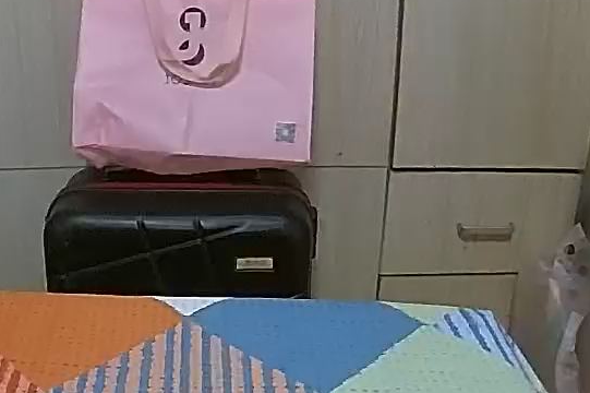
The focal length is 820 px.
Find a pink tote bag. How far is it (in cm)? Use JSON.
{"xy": [192, 67], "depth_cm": 105.1}
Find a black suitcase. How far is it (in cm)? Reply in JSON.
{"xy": [119, 229], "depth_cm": 104.1}
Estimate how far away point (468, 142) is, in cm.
123.7
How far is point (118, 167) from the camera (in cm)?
110.8
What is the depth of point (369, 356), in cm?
51.1
